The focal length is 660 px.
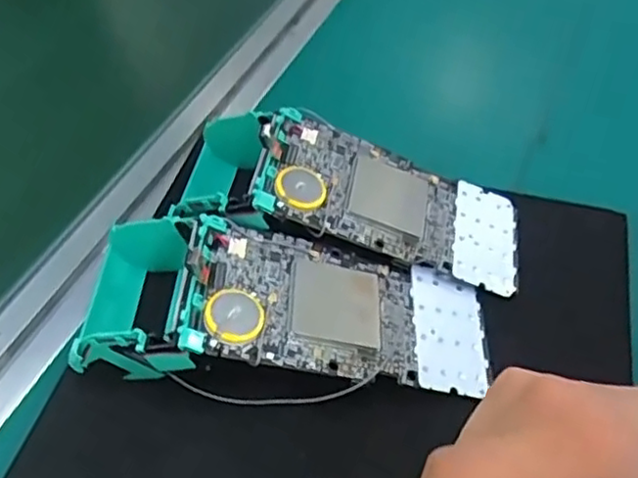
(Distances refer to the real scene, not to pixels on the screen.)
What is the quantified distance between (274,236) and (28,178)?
1.362 metres

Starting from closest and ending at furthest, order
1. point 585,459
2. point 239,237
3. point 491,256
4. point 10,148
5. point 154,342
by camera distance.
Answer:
point 585,459 < point 154,342 < point 239,237 < point 491,256 < point 10,148

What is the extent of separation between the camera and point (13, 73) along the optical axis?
4.388 ft

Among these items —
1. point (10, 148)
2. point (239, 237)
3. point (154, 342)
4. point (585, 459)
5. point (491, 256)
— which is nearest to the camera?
point (585, 459)

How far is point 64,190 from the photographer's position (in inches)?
61.17

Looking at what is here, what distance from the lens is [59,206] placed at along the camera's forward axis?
5.165 feet

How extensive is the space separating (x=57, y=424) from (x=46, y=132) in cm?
129.1

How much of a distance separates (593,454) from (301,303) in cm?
13.1

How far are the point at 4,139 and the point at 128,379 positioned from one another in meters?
1.325

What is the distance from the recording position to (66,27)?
1.292 m

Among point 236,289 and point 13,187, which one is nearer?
point 236,289

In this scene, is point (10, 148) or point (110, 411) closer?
point (110, 411)

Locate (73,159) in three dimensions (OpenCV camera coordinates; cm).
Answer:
(-55.2, -17.9, 148.5)

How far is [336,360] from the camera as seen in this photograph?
0.901 feet

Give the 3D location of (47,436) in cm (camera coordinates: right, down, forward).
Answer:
(-11.4, 8.3, 27.7)

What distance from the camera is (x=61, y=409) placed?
0.280 m

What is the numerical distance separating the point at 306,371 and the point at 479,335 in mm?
88

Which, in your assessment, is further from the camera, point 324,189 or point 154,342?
point 324,189

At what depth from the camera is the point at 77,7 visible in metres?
1.281

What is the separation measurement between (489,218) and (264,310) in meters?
0.140

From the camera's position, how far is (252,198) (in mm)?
300

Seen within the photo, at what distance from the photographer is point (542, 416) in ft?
0.656

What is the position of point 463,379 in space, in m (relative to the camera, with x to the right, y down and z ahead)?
(0.063, 0.061, 0.287)
